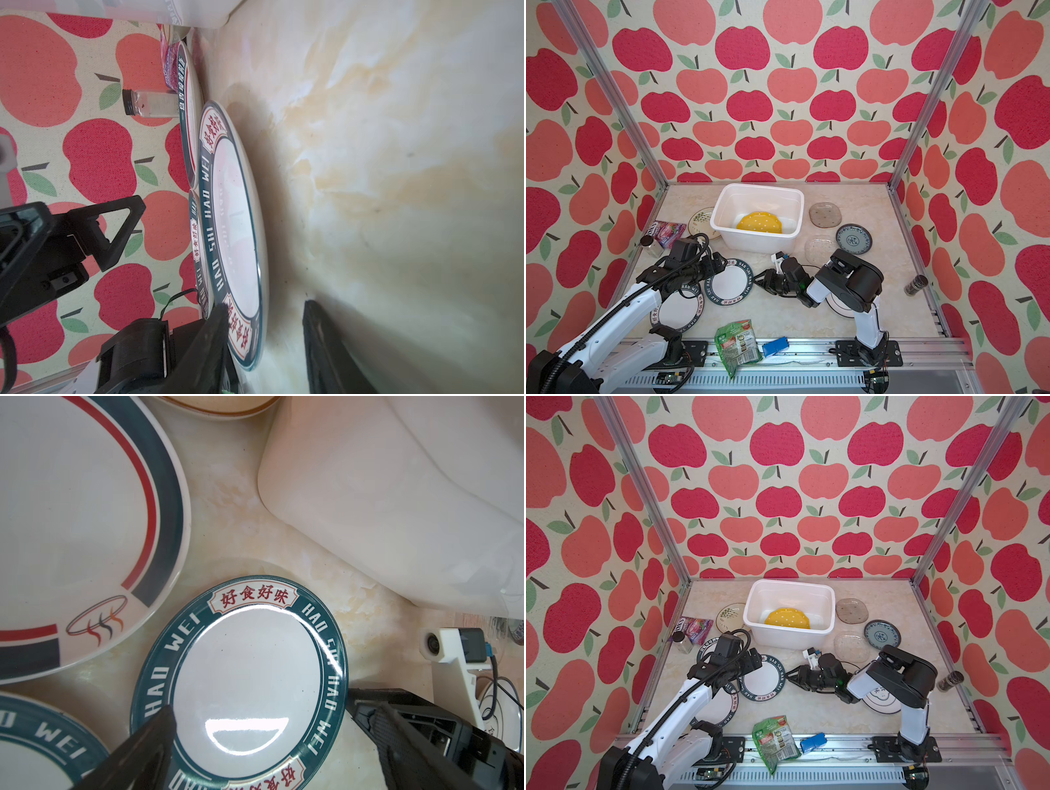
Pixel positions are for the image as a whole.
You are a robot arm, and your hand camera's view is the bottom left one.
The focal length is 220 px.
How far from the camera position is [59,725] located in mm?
133

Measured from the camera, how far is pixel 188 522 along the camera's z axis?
15.5 centimetres

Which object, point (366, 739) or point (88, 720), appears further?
point (366, 739)

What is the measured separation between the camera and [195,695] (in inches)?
6.85

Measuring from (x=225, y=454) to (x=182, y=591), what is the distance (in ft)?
0.367

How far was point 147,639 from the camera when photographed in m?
0.162

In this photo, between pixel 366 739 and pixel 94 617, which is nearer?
pixel 94 617

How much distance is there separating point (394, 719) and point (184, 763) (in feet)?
0.523

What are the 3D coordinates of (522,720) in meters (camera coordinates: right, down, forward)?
(0.524, 0.240, 0.409)

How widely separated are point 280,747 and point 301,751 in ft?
0.075

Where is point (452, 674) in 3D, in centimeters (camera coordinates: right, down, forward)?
(18.8, 7.5, 20.5)

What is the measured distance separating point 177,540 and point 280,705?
15.7 centimetres

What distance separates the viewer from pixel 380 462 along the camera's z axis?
10.8 cm

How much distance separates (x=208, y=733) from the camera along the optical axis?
0.583 ft

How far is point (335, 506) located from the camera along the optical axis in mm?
149

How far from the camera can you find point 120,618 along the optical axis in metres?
0.145

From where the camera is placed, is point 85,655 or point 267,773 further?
point 267,773
